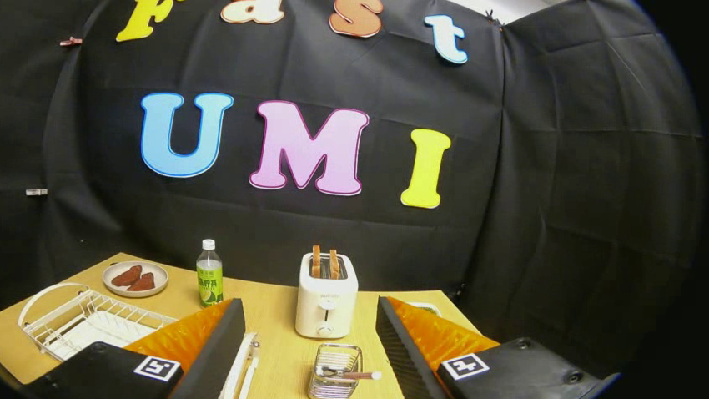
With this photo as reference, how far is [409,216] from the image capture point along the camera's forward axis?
93.0 centimetres

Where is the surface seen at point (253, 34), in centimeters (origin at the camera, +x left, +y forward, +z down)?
(31.3, 70.5, -63.1)

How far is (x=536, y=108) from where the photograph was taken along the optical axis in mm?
861

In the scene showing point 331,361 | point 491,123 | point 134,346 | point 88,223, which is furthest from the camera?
point 491,123

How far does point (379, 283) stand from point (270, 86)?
2.741 feet

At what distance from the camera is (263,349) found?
44.9 cm

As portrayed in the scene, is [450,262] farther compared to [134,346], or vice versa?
[450,262]

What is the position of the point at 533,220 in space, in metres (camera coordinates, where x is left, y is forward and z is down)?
(-0.676, 0.862, 0.095)

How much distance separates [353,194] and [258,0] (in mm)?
885

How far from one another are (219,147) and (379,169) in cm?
50.6

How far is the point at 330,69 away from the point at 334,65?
0.025 metres

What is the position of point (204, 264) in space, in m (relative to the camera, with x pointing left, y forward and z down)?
(0.315, 0.507, 0.163)

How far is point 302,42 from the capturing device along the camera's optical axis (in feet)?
2.475

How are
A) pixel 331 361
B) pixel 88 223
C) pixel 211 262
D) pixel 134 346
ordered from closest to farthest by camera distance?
1. pixel 134 346
2. pixel 331 361
3. pixel 211 262
4. pixel 88 223

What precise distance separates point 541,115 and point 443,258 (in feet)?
2.491

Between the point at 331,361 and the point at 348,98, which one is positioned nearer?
the point at 331,361

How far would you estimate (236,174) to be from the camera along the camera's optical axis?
74.4 cm

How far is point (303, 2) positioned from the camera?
0.734m

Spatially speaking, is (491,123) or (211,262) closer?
(211,262)

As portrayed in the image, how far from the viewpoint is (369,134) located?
85.7 cm

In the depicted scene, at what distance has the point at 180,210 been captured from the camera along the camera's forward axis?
71.2cm

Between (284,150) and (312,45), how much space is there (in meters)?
0.430

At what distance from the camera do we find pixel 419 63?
895 mm
